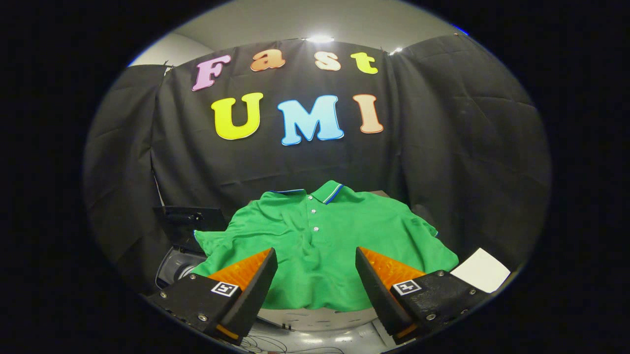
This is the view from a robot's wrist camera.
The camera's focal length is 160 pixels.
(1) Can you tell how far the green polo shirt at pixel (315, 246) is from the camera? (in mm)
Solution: 221 mm
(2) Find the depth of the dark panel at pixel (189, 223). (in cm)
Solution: 39.3 cm
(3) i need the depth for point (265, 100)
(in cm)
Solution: 78.7 cm
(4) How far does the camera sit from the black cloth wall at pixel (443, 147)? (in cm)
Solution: 69.0 cm
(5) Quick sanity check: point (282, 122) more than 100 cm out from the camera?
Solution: No
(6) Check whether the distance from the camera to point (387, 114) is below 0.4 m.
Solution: No
